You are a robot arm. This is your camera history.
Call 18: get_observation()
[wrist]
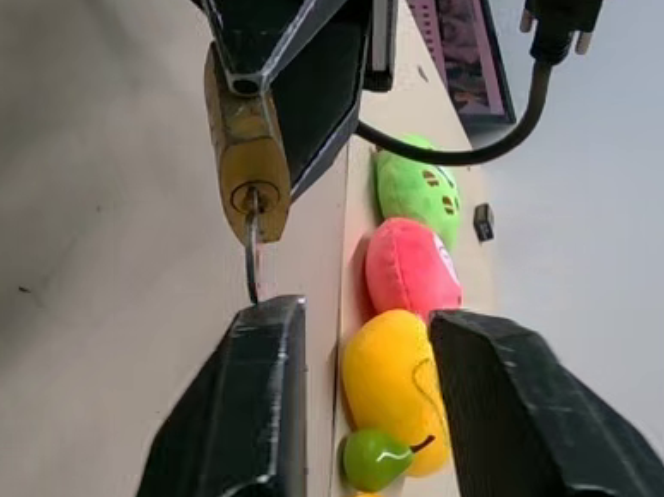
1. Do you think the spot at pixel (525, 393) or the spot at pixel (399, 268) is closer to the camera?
spot at pixel (525, 393)
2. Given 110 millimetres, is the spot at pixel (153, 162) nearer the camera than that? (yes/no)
no
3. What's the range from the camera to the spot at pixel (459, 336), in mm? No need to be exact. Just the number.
92
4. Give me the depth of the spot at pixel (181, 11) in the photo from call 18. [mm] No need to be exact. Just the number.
285
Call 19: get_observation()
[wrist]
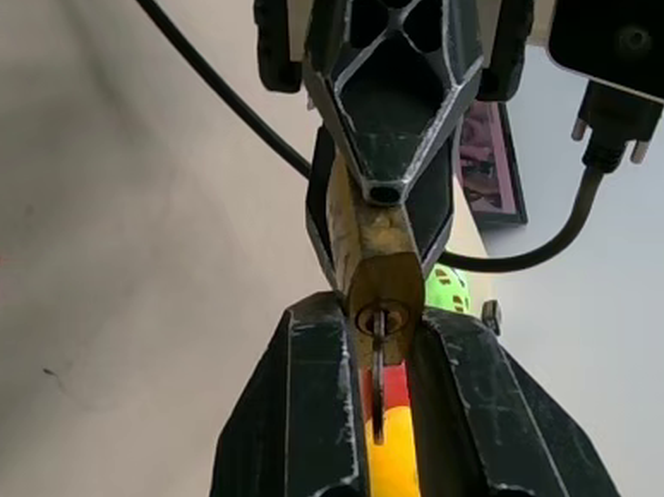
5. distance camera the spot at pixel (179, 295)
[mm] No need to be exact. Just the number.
253
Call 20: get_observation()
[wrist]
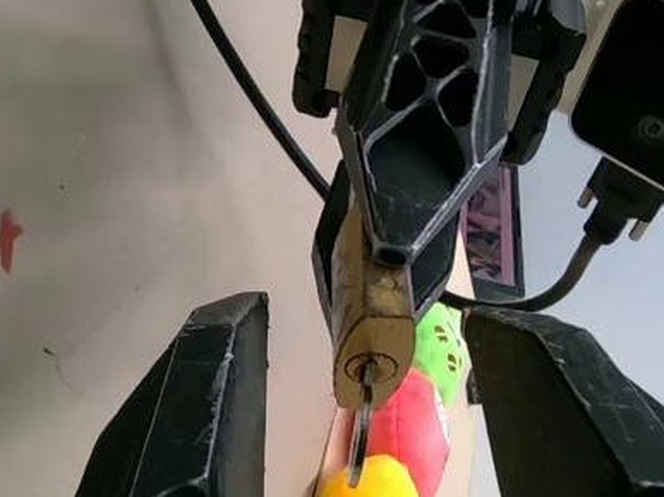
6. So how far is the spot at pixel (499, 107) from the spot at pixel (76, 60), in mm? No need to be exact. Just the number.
131
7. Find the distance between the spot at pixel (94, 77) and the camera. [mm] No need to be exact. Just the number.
197
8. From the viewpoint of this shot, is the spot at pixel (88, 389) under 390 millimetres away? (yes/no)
yes
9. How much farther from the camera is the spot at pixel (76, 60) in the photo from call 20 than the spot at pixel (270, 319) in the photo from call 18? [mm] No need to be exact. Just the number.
102
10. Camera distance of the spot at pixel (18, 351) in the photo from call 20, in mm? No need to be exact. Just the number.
159
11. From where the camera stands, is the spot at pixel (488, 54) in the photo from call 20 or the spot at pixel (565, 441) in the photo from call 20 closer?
spot at pixel (565, 441) in the photo from call 20
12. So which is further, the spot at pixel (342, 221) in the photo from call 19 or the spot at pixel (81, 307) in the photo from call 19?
spot at pixel (81, 307) in the photo from call 19
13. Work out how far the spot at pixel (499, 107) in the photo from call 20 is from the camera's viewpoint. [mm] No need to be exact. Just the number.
109
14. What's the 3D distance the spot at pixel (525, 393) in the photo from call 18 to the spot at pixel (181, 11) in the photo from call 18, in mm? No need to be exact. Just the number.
256
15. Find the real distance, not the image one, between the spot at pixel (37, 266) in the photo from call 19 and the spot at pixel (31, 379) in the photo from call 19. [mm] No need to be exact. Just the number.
32
